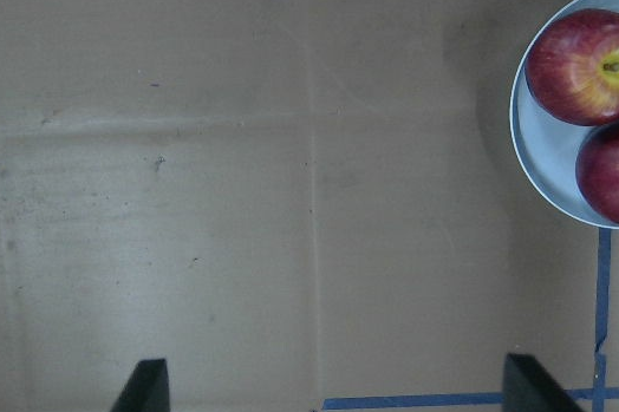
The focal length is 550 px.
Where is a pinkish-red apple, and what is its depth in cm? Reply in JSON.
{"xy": [592, 60], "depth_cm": 35.1}
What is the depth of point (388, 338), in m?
0.45
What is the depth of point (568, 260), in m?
0.44
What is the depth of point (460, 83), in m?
0.42
